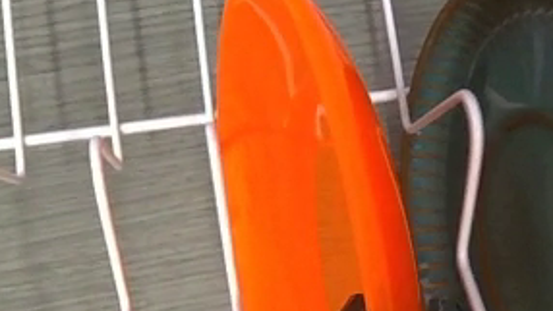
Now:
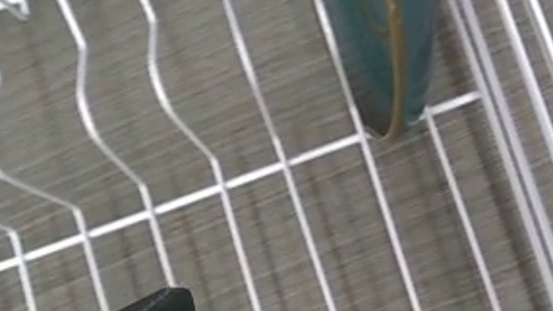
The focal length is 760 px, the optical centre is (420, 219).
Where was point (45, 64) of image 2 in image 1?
[31, 227]
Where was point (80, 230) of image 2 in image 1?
out of view
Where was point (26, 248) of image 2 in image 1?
out of view
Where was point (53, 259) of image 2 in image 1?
out of view
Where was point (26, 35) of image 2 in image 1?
[10, 181]
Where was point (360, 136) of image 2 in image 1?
out of view
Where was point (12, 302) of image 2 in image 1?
out of view
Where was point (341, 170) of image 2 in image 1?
out of view
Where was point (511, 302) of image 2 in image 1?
out of view
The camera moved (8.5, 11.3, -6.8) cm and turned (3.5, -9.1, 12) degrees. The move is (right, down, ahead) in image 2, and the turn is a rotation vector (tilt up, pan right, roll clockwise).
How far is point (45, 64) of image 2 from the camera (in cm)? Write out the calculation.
In image 1: (31, 227)
Lens distortion: small
With the camera's turn undone = (31, 227) rotated by (-3.5, 9.1, -12) degrees = (185, 335)
Shift in y = 335 - 64 = 271 px
Pixels from centre = 335 - 219 = 116 px
Depth = (focal length * move down - pixels from centre * move ahead) / shift = (760 * 11.3 - 116 * (-6.8)) / 271 = (8588 - (-788.8)) / 271 = 9376.8 / 271 = 34.6 cm
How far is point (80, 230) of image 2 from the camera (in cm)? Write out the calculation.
In image 1: out of view, so can't triangulate
Depth by eye: about 33.3 cm
